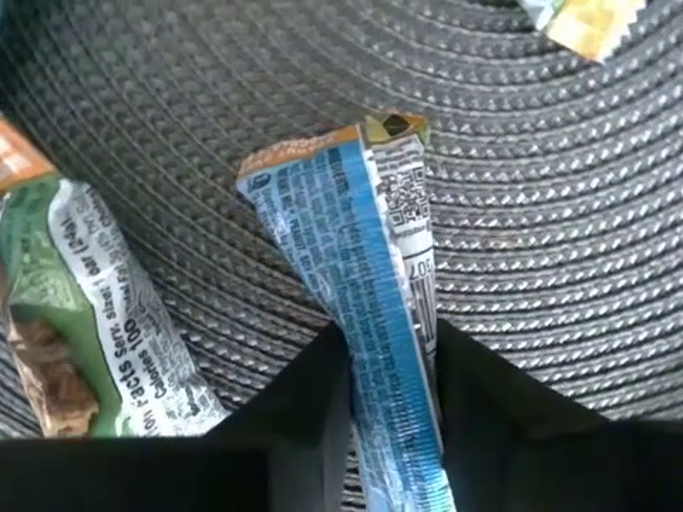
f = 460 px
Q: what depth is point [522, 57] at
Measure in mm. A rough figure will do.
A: 102 mm.
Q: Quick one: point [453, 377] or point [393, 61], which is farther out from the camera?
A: Point [393, 61].
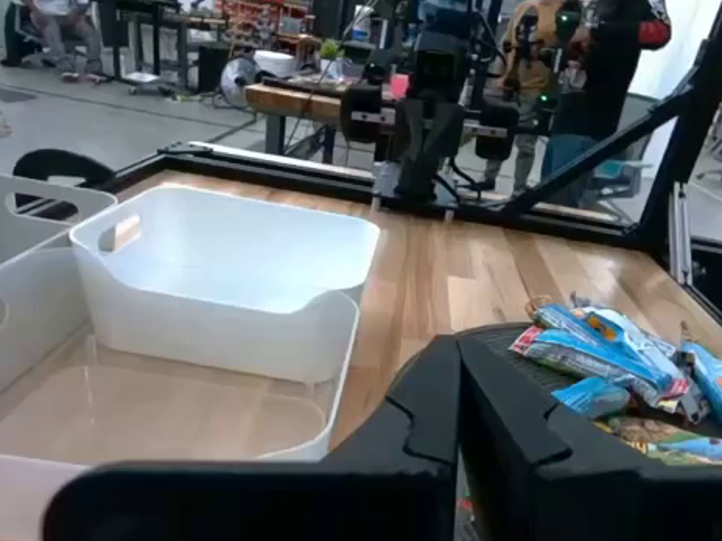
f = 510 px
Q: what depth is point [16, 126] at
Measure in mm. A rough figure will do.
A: 2967 mm.
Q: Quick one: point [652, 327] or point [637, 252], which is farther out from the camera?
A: Point [637, 252].
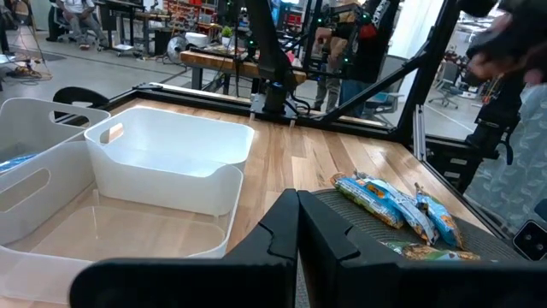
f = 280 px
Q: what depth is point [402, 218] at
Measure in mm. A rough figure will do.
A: 396 mm.
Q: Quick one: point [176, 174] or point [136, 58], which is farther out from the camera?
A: Point [136, 58].
